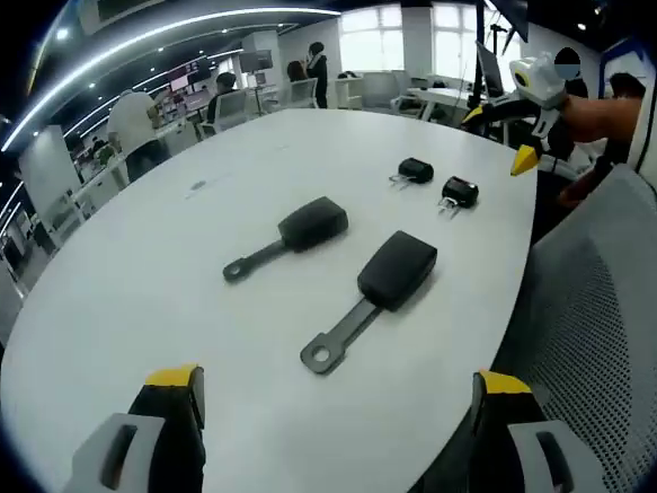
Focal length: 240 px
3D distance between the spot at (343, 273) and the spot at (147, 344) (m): 0.230
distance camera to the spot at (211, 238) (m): 0.301
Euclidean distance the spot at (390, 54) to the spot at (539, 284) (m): 4.194
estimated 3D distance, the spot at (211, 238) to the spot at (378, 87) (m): 2.833
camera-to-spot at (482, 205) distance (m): 0.274
